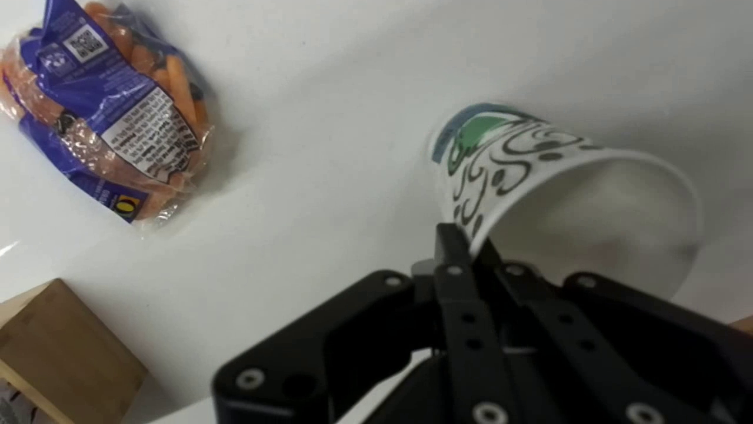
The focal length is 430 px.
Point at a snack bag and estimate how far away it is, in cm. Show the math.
Position in the image: (103, 99)
Opposite edges: (57, 167), (162, 41)
Size in the image = sqrt((162 - 57)**2 + (167 - 41)**2) = 164 px
Real size ~ 8.0 cm
Depth = focal length * real size / size in the image = 430 * 8.0 / 164 = 21.0 cm
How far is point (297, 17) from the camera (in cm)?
22.0
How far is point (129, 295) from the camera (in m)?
0.285
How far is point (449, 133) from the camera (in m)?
0.235
